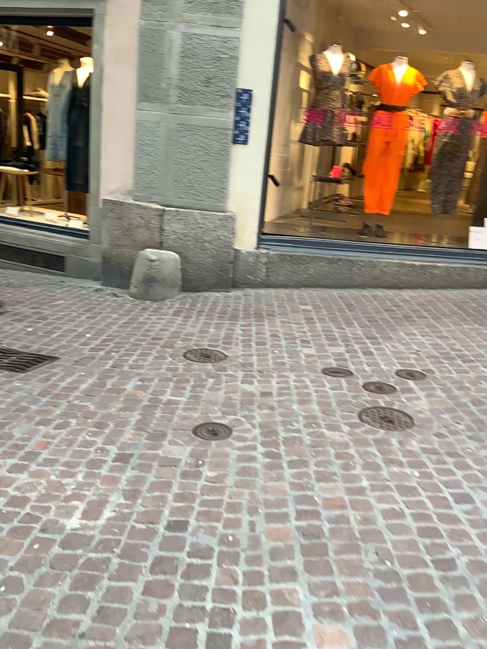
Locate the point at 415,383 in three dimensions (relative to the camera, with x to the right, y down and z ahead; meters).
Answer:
(1.04, 0.36, 3.91)

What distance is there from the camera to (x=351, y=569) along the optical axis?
7.14ft

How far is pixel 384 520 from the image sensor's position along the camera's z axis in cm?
247

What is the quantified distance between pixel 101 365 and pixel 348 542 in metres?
2.23

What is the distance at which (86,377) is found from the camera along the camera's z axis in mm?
3879

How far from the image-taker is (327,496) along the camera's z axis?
8.66ft

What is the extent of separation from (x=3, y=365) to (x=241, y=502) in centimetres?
214

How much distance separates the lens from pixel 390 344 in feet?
15.1

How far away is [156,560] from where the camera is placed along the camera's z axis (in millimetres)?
2192

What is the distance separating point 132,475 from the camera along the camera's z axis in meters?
2.76

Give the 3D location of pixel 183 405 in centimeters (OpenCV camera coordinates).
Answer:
(-32, 44, 353)

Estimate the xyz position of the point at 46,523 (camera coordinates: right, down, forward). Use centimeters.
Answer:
(-72, 73, 238)

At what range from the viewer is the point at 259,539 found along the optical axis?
91.8 inches

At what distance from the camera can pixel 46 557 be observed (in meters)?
2.18

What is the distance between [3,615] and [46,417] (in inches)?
59.1

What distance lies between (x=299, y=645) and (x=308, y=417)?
1654 mm
